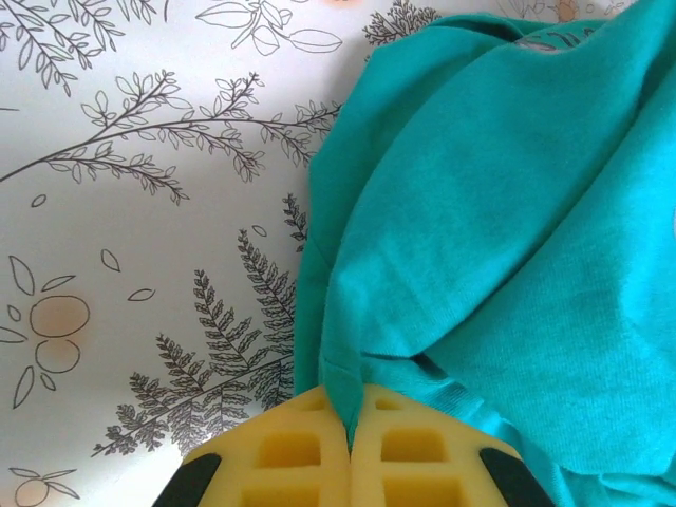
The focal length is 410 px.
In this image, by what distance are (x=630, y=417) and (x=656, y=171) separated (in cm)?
5.5

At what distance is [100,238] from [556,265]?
0.371ft

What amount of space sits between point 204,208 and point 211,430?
0.216ft

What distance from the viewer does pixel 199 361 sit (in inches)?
4.73

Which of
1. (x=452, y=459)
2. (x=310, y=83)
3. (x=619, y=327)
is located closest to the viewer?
(x=452, y=459)

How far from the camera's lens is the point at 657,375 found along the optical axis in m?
0.089

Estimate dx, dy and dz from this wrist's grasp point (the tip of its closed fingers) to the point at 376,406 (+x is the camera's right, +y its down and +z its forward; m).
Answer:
(0.005, -0.004, -0.012)

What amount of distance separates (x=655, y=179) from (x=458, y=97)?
0.161ft

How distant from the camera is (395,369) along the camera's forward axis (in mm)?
100

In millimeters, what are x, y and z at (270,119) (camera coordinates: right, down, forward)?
(-23, -44, 134)

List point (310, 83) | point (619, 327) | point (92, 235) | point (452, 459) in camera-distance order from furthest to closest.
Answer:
point (310, 83), point (92, 235), point (619, 327), point (452, 459)

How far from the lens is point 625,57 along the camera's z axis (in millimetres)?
92

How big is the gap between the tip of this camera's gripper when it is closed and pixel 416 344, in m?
0.021

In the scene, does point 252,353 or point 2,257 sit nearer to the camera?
point 2,257

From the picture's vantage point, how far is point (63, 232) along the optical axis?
0.106 metres

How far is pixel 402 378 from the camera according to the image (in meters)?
0.101

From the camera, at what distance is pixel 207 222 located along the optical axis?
0.123 m

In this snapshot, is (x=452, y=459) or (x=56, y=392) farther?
(x=56, y=392)

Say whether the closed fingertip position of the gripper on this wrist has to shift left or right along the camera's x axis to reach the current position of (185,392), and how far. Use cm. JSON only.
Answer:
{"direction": "left", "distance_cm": 4.7}

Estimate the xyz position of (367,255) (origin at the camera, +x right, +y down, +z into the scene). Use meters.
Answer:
(0.006, 0.000, 0.098)

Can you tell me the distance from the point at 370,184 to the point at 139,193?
2.53 inches

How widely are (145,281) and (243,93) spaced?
0.065 meters

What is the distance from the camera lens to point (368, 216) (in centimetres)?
10.4

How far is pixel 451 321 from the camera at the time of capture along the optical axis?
96 millimetres

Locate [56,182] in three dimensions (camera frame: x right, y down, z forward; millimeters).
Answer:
(-74, -19, 105)

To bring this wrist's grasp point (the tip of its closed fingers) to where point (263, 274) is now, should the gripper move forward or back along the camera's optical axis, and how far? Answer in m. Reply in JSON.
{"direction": "forward", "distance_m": 0.037}

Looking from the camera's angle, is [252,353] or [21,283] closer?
[21,283]
